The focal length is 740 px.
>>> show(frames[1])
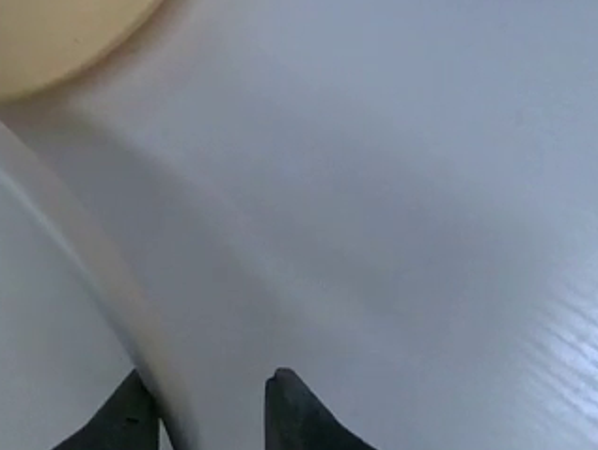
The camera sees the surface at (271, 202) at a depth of 25.0 cm.
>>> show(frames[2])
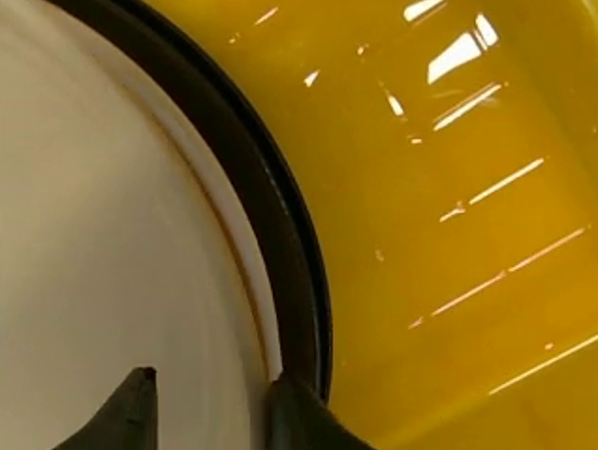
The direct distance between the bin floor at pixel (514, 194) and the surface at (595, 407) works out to 6.3 cm.
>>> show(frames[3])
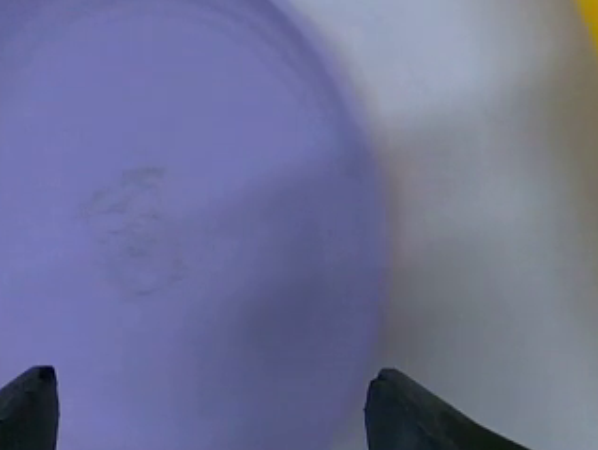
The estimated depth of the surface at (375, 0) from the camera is 21.8 cm.
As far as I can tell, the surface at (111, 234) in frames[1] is 26.5 cm from the camera.
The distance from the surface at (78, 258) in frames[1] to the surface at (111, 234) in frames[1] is 14.1 cm.
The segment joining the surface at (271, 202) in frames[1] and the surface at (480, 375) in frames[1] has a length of 8.6 cm.
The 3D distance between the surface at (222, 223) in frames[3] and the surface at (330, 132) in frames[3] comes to 4.7 cm.
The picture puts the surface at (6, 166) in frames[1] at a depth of 12.4 cm.
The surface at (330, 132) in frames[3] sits 21.5 cm from the camera.
